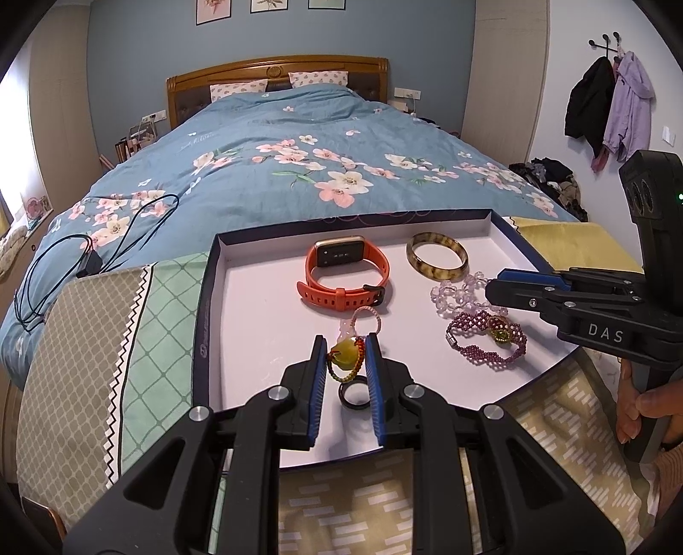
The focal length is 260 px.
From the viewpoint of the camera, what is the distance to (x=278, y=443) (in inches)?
2.38

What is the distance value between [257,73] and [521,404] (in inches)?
88.38

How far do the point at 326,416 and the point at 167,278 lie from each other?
0.614 ft

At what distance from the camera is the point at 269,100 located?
1.411 meters

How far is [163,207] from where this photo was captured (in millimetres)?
533

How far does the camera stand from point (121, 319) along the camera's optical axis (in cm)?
16.7

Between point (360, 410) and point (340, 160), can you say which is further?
point (340, 160)

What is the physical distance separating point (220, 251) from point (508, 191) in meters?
0.754

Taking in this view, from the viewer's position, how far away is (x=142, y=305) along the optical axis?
0.182 meters

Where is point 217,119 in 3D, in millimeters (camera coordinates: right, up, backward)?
(-722, 884, -1178)

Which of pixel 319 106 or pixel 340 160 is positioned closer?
pixel 340 160

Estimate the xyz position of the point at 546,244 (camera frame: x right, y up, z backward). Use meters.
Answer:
(0.275, 0.042, -0.279)

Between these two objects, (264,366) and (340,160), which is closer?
(264,366)

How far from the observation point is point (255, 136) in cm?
70.5

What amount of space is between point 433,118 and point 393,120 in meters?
1.230

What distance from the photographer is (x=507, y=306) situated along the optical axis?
15.1cm

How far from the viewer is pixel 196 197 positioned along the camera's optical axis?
1.407ft

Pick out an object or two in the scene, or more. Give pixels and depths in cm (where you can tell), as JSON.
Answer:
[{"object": "green-stone bead ring", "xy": [344, 357]}, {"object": "tray", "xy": [256, 307], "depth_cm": 19.0}]
